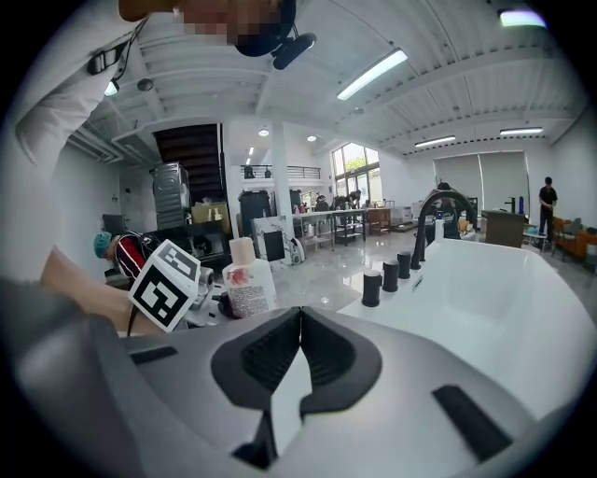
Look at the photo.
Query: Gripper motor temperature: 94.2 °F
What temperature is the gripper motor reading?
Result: The gripper motor is reading 94.2 °F.
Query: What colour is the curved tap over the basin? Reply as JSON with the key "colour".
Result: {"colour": "black"}
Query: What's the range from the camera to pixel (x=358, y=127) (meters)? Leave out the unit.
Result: 3.04
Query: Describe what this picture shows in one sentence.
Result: A fisheye view from a gripper shows a large, bright room with a white basin, a bottle, a cube with black and white markers, and several people around.
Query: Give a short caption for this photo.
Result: Gripper's view of a bright workspace
